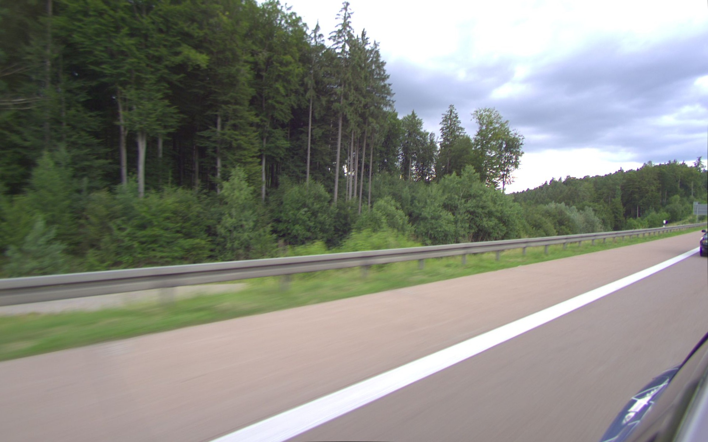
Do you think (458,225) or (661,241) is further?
(458,225)

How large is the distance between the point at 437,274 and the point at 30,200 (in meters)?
31.7

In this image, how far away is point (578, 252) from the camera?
14.8m

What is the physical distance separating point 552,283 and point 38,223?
30207 millimetres

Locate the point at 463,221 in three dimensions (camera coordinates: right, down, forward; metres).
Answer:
(18.55, 0.69, 59.31)

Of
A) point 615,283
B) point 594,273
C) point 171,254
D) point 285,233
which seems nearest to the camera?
point 615,283

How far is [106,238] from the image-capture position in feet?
91.2

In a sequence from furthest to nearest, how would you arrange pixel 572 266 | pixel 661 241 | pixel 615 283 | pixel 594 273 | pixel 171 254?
pixel 171 254
pixel 661 241
pixel 572 266
pixel 594 273
pixel 615 283

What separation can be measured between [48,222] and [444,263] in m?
32.6

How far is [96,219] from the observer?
27953mm

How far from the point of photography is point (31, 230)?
85.4 ft

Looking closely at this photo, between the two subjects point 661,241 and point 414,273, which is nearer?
point 414,273

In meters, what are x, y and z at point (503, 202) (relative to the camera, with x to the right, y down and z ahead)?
(27.68, -2.52, 65.77)

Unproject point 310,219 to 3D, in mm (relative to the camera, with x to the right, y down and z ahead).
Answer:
(-4790, 335, 45481)

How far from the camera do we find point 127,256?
29.1 metres

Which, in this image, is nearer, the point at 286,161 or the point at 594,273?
the point at 594,273

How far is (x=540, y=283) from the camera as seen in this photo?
27.1 feet

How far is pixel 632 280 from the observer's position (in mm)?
8756

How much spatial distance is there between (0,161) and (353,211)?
3654cm

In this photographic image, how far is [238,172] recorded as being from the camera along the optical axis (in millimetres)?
36368

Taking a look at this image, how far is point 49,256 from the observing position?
24738mm

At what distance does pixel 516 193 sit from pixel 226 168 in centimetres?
5434

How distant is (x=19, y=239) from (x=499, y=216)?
213 feet
